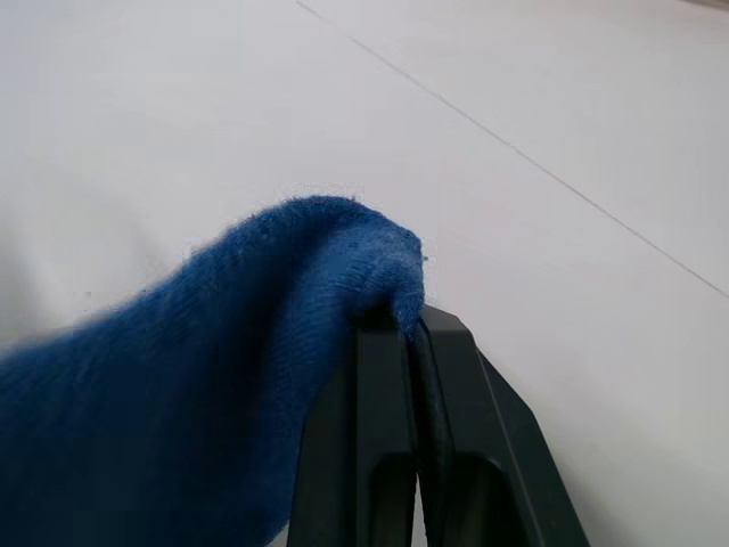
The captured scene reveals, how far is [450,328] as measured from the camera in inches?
2.99

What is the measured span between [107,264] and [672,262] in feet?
0.721

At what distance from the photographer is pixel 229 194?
19.6 cm

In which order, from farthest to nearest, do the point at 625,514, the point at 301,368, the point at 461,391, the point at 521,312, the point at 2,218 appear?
the point at 2,218
the point at 521,312
the point at 625,514
the point at 301,368
the point at 461,391

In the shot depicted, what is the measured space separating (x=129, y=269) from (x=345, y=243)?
125 mm

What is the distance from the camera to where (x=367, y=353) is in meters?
0.070

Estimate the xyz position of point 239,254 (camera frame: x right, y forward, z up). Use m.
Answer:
(-0.024, 0.085, 0.004)

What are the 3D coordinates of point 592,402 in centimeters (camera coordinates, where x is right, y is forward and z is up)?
(7.0, 13.6, -4.0)

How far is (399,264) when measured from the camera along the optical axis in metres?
0.087

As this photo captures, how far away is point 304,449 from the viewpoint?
0.061m

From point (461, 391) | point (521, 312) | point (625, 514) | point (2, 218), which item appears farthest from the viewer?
point (2, 218)

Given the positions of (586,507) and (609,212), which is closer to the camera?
(586,507)

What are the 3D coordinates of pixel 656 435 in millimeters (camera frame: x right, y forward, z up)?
(86, 129, -47)

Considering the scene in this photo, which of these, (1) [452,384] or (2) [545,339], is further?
(2) [545,339]

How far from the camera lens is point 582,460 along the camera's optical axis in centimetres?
12.7

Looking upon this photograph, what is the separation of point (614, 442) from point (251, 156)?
182 millimetres

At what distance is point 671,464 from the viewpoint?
0.409 ft

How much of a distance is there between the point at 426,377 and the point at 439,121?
177 millimetres

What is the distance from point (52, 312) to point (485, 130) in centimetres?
20.1

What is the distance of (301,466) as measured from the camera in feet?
0.196

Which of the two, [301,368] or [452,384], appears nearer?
[452,384]

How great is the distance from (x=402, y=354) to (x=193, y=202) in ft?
0.510

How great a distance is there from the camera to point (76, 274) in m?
0.179
